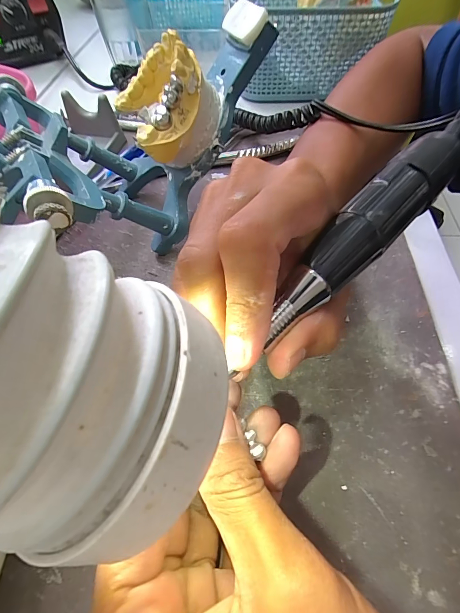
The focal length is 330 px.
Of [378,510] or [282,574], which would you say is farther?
[378,510]

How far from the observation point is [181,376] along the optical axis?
0.202 feet

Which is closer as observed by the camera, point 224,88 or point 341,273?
point 341,273

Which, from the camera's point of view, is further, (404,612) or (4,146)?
(4,146)

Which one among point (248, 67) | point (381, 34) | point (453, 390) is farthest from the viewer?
point (381, 34)

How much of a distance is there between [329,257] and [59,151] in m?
0.157

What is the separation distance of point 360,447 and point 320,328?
0.239 feet

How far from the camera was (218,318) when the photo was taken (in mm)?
119

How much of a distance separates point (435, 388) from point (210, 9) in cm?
49.0

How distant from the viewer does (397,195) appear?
0.138m

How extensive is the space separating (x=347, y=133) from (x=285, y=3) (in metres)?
0.280

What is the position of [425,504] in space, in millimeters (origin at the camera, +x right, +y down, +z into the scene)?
(87, 88, 143)

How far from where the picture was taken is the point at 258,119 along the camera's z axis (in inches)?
11.40

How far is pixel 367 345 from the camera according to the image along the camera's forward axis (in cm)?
19.0

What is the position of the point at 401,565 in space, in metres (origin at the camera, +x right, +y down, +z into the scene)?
(0.070, 0.105, 0.131)

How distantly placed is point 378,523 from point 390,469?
0.077 ft

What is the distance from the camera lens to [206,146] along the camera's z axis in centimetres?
20.3

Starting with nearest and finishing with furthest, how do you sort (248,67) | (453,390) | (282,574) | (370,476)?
(282,574) → (370,476) → (453,390) → (248,67)

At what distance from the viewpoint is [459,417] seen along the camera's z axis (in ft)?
0.540

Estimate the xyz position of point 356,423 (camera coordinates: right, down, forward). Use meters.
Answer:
(0.064, 0.059, 0.164)

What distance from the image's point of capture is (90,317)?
5.3 centimetres

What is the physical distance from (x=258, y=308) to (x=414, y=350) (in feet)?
0.418

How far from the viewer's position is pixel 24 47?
1.396 ft
